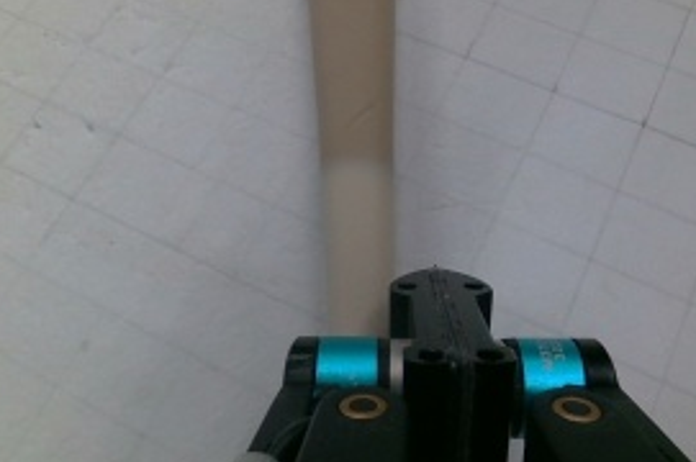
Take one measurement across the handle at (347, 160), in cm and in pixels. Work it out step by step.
Physical size ≈ 1.8 cm
Edges: (319, 160), (391, 160)
Apparent size = 391 - 319 = 72 px
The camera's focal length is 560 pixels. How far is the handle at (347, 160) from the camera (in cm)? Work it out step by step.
Depth = focal length × physical size / apparent size = 560 × 1.8 / 72 = 14.0 cm
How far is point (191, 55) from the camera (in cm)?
15.0
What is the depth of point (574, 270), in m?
0.127
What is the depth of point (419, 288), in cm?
9.3
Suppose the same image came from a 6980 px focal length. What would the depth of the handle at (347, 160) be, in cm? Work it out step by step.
Depth = focal length × physical size / apparent size = 6980 × 1.8 / 72 = 174.5 cm
